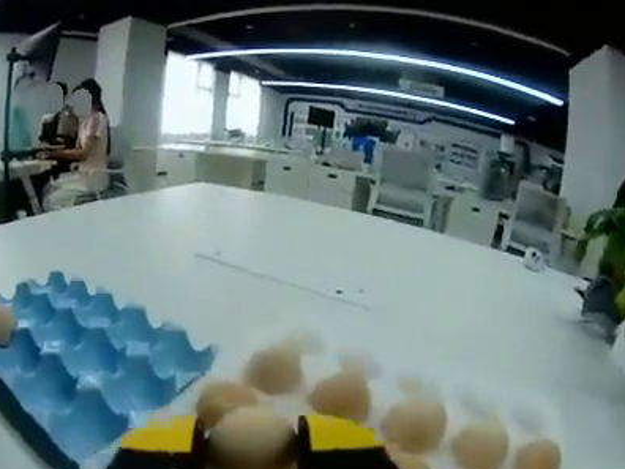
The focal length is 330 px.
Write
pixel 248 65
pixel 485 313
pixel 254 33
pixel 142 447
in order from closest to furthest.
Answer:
1. pixel 142 447
2. pixel 485 313
3. pixel 254 33
4. pixel 248 65

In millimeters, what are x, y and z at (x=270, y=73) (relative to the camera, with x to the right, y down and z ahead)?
(-744, -3378, 6317)

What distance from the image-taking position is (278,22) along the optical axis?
4063mm

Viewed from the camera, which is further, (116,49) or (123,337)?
(116,49)

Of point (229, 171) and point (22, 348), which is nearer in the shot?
point (22, 348)

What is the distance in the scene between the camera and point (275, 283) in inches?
17.50

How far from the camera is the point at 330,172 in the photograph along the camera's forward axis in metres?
2.613

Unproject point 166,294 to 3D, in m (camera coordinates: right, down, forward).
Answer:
(-0.171, 0.070, 0.360)

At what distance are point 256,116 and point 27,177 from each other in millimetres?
5553

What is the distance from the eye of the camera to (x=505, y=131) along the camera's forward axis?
6.098 m

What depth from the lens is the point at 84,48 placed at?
140.36 inches

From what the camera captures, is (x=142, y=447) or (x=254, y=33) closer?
(x=142, y=447)

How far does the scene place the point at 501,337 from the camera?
0.389m

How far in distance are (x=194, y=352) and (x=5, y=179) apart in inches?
73.33

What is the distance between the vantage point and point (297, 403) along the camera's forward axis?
0.194 metres

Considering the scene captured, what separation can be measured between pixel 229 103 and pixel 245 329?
6.666m

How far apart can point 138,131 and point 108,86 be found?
0.790 meters

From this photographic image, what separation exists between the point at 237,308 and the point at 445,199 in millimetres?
2467

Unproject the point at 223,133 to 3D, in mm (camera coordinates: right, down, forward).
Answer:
(-1712, -2046, 6236)

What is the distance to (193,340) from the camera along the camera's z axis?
0.944 ft

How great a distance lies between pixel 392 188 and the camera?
8.088ft

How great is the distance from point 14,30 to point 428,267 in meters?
5.300

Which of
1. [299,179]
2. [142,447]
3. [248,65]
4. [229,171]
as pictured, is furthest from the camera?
[248,65]
